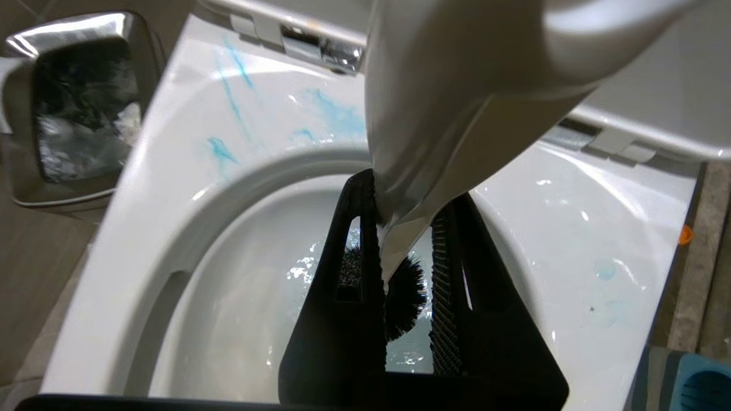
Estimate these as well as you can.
How far into the scene is the blue brush holder at (704, 392), counting from the camera (cm)? No need to be exact. Answer: The range from the camera to the blue brush holder at (704, 392) is 49 cm.
How far into the scene is the spot at pixel (594, 168), counting from the camera (cm)? No need to be exact. Answer: The range from the camera to the spot at pixel (594, 168) is 29 cm.
How far into the scene is the spot at pixel (125, 150), counting from the camera (cm)? No need to be exact. Answer: The range from the camera to the spot at pixel (125, 150) is 50 cm.
